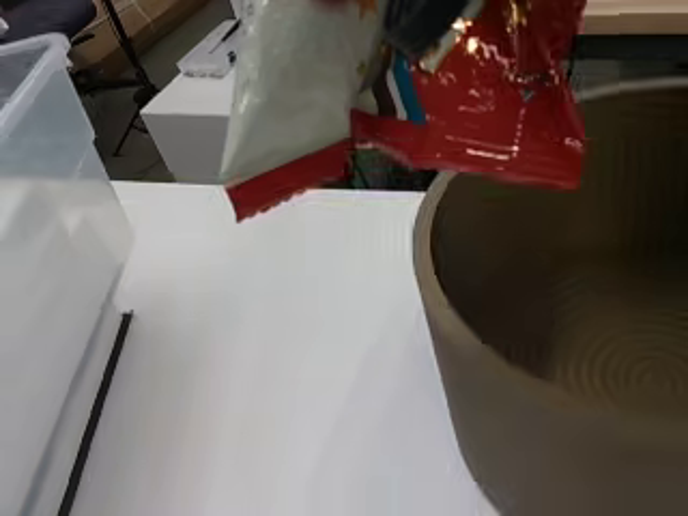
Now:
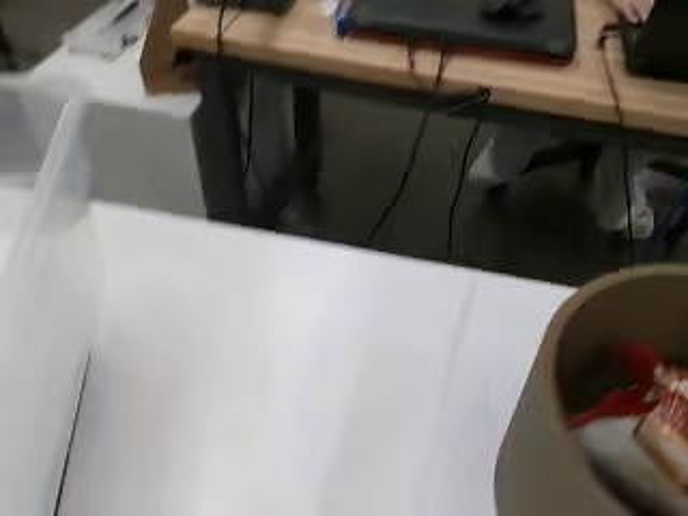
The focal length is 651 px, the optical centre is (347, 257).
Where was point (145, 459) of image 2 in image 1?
[167, 397]
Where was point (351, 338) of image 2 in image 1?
[380, 272]
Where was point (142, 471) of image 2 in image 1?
[164, 409]
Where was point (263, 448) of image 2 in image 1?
[279, 382]
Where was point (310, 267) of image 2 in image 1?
[346, 210]
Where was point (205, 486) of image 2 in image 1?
[219, 420]
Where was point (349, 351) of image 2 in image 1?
[377, 284]
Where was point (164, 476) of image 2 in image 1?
[182, 412]
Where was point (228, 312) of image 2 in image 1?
[261, 260]
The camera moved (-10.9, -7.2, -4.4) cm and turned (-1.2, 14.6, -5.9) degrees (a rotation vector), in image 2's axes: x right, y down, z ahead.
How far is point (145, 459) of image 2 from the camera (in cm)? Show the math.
In image 1: (167, 397)
Lens distortion: small
Corrected for the turn = (167, 397) rotated by (1.2, -14.6, 5.9) degrees = (-43, 368)
Shift in x = -43 - 145 = -188 px
Pixels from centre = -43 - 347 = -390 px
Depth = (focal length * move right - pixels from centre * move ahead) / shift = (651 * (-10.9) - (-390) * (-4.4)) / (-188) = (-7095.9 - 1716) / (-188) = -8811.9 / (-188) = 46.9 cm
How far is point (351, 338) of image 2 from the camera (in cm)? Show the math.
In image 1: (380, 272)
Lens distortion: small
Corrected for the turn = (380, 272) rotated by (1.2, -14.6, 5.9) degrees = (211, 253)
Shift in x = 211 - 351 = -140 px
Pixels from centre = 211 - 347 = -136 px
Depth = (focal length * move right - pixels from centre * move ahead) / shift = (651 * (-10.9) - (-136) * (-4.4)) / (-140) = (-7095.9 - 598.4) / (-140) = -7694.3 / (-140) = 55.0 cm
